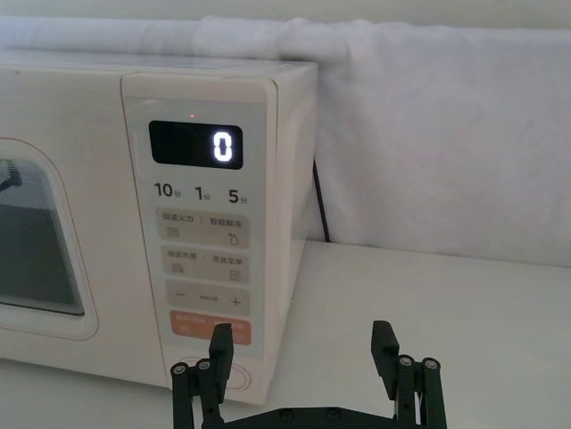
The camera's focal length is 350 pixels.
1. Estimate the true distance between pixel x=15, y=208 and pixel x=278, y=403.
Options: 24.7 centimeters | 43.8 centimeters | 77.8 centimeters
24.7 centimeters
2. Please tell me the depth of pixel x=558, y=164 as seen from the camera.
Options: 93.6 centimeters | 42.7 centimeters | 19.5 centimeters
42.7 centimeters
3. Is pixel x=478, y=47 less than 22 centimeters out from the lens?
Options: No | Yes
No
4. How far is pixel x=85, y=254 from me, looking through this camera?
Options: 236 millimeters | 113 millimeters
236 millimeters
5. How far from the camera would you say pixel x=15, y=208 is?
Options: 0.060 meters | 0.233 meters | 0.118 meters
0.233 meters
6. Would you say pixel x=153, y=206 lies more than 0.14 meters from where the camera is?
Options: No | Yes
Yes
